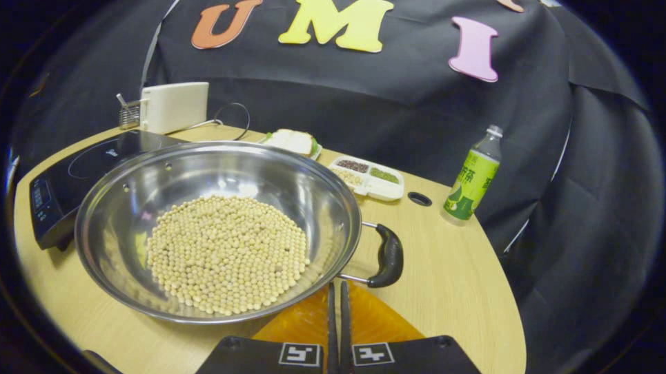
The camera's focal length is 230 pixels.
<question>Distance, the pot at (x=216, y=172) to the green bottle at (x=472, y=173)?</question>
<answer>Approx. 398mm.</answer>
<question>Of the pot at (x=216, y=172) and the green bottle at (x=472, y=173), which has the smaller depth?</question>
<answer>The pot.</answer>
<question>Please estimate how far the spot at (x=327, y=90) lies from the soybeans at (x=228, y=253).</question>
<answer>Approx. 637mm.</answer>
<question>Which lies at the greater depth: the soybeans at (x=228, y=253) or the spot at (x=327, y=90)?</question>
<answer>The spot at (x=327, y=90).</answer>
<question>How far from the camera would you say the spot at (x=207, y=210) is?</question>
<answer>Approx. 223mm.</answer>
